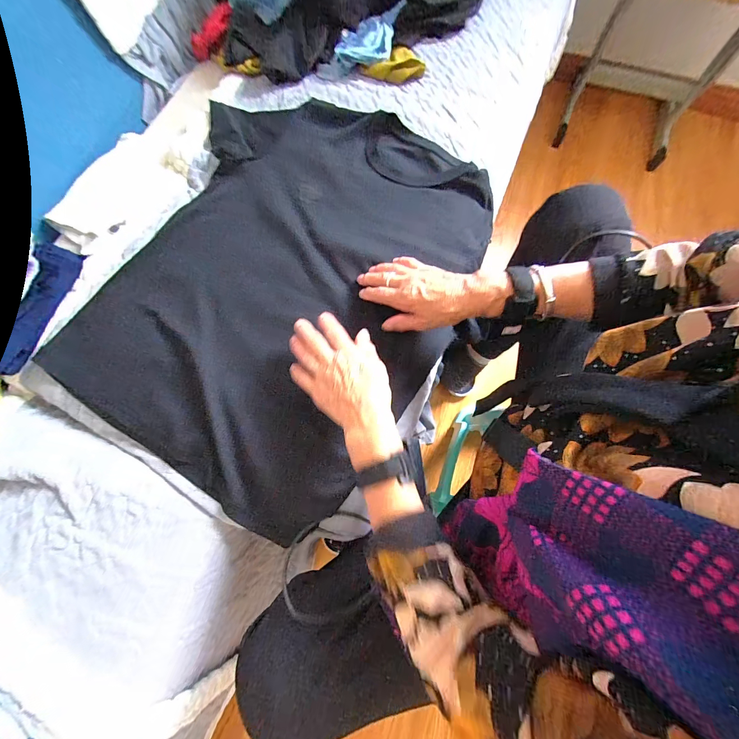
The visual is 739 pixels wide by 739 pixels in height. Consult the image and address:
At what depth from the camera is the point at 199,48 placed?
0.643 meters

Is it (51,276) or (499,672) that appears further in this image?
(51,276)

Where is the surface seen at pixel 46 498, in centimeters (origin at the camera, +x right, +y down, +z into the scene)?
(-41.5, 16.5, 40.9)

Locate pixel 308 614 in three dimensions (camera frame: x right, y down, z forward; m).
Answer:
(-0.067, 0.268, 0.348)

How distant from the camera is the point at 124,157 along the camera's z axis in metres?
0.563

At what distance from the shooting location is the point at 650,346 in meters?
0.239

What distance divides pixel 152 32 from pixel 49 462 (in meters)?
0.768

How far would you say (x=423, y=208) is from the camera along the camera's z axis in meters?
0.520

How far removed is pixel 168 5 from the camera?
2.011 ft

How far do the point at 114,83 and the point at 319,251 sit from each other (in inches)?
20.51

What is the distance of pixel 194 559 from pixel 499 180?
86.2cm

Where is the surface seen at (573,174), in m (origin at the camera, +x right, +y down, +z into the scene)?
(0.751, -0.716, 1.169)

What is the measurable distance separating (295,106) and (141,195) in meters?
0.330

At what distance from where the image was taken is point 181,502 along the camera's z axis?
16.29 inches

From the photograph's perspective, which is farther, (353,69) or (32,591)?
(353,69)

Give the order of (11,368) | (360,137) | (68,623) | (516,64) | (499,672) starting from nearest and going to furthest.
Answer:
(499,672) < (68,623) < (11,368) < (360,137) < (516,64)

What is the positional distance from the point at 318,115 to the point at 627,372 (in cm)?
64.0

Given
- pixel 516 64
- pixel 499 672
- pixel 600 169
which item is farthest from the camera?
pixel 600 169

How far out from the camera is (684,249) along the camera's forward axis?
0.307m

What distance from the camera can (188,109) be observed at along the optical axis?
1.920ft

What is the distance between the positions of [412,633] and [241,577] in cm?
36.2

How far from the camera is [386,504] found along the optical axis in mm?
298

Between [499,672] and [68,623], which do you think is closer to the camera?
[499,672]
